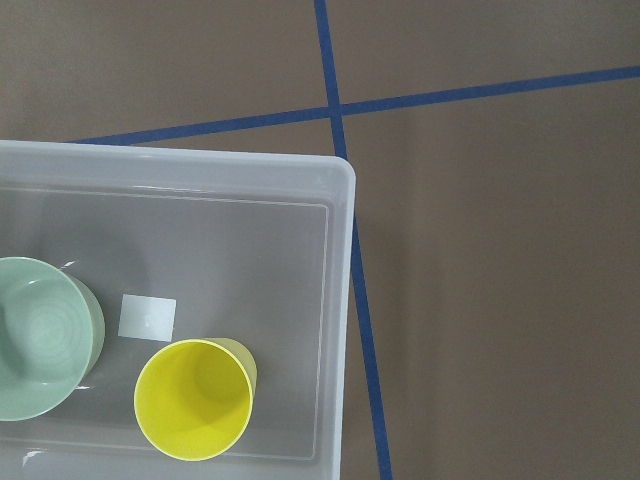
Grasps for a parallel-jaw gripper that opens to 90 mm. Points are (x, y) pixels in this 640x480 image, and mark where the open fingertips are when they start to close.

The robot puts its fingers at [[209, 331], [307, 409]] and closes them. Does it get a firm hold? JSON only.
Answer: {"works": false, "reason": "finger_hits_object"}

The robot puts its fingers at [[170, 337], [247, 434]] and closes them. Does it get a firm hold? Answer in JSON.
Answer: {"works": true}

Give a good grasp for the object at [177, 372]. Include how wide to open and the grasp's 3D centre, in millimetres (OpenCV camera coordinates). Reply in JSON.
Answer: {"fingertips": [[168, 339], [248, 434]], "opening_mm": 90, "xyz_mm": [-82, 105, 339]}

